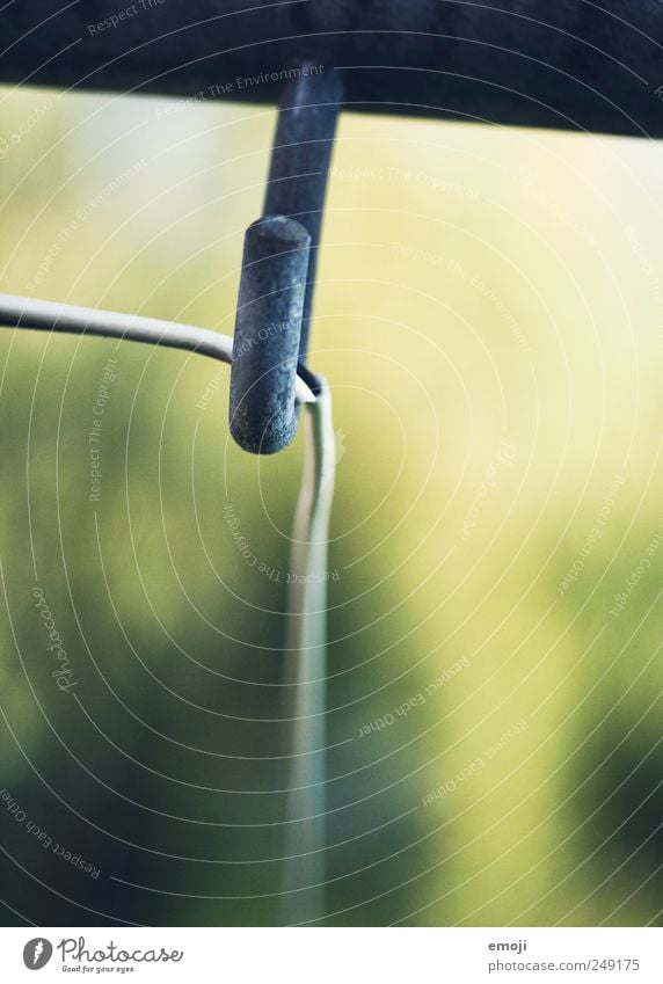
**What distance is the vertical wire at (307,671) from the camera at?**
The vertical wire at (307,671) is at a depth of 19.4 cm.

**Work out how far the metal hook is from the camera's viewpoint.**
Looking through the camera, the metal hook is about 13.6 cm away.

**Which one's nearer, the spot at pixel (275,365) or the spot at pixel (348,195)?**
In the depth comparison of the spot at pixel (275,365) and the spot at pixel (348,195), the closer one is the spot at pixel (275,365).

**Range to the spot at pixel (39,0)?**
Relative to the camera, the spot at pixel (39,0) sits at a depth of 16.7 cm.

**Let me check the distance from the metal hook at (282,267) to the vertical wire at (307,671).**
In the real scene, the metal hook at (282,267) and the vertical wire at (307,671) are separated by 7.5 cm, point to point.

